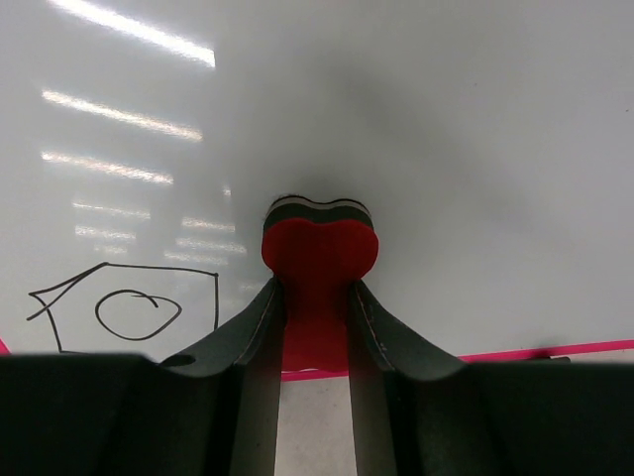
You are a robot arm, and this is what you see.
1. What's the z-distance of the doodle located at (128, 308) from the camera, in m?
About 0.157 meters
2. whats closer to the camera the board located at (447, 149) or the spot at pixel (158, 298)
The board located at (447, 149)
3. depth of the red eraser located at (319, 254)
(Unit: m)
About 0.135 meters
